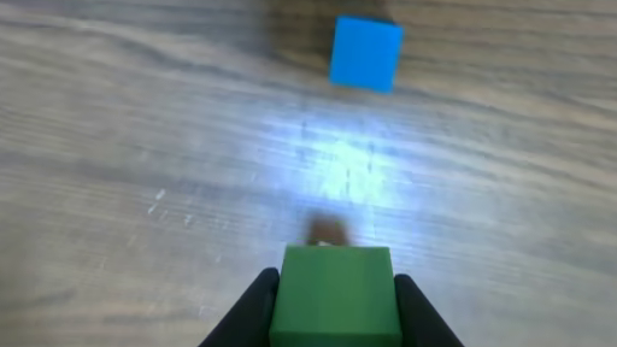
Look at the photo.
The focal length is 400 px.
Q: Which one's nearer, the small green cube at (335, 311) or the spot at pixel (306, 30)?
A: The small green cube at (335, 311)
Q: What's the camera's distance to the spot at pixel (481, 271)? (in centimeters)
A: About 21.8cm
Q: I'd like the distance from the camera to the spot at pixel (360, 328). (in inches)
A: About 2.9in
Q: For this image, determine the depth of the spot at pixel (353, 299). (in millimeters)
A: About 80mm
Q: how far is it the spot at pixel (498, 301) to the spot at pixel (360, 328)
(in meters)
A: About 0.187m
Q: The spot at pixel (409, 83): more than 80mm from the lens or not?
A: Yes
